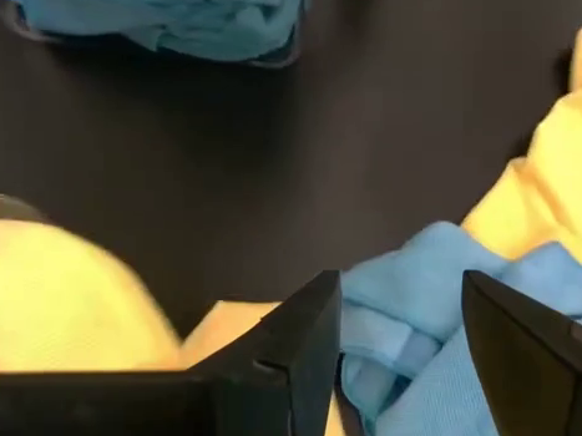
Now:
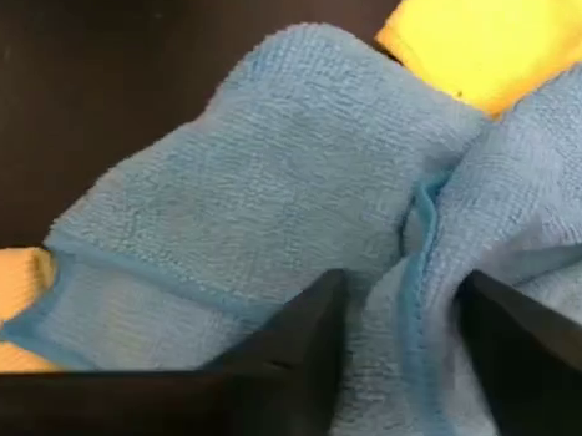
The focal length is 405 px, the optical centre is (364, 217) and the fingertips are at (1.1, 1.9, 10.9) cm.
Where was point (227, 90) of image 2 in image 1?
[413, 242]
